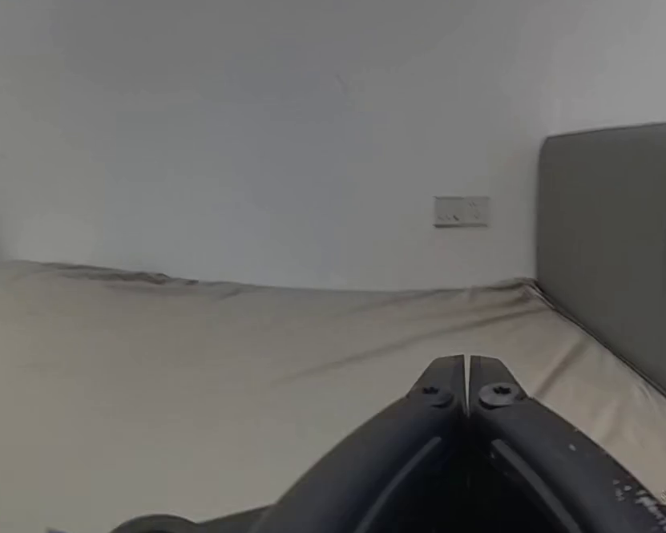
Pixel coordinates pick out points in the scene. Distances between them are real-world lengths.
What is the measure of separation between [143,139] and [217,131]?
278 mm

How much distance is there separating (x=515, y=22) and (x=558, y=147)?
47.9cm

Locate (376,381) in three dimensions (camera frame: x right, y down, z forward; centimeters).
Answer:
(7.5, 22.5, 88.0)

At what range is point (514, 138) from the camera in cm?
131.4

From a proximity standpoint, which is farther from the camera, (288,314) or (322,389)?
(288,314)

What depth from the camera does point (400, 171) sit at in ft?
4.532

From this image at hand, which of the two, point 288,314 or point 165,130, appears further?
point 165,130

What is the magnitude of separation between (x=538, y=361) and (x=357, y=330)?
0.447 m

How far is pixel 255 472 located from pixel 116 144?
1.245 m

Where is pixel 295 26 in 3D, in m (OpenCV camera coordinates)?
(-0.155, -0.738, 1.313)

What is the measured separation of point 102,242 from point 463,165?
4.204ft

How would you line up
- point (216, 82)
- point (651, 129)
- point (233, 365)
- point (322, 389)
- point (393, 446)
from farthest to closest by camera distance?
point (216, 82)
point (233, 365)
point (322, 389)
point (651, 129)
point (393, 446)

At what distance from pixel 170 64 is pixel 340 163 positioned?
0.670m

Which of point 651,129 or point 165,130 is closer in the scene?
point 651,129

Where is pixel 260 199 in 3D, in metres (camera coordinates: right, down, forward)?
(-0.235, -0.204, 1.448)

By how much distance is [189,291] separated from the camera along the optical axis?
56.37 inches

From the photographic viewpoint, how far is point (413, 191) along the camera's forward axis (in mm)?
1392

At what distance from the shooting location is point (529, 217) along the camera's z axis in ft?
4.483

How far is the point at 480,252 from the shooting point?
1414 mm

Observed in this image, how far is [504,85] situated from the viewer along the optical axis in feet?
4.197

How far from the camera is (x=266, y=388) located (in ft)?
2.843

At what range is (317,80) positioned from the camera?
1345 millimetres

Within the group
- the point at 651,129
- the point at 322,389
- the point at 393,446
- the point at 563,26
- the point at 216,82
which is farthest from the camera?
the point at 216,82
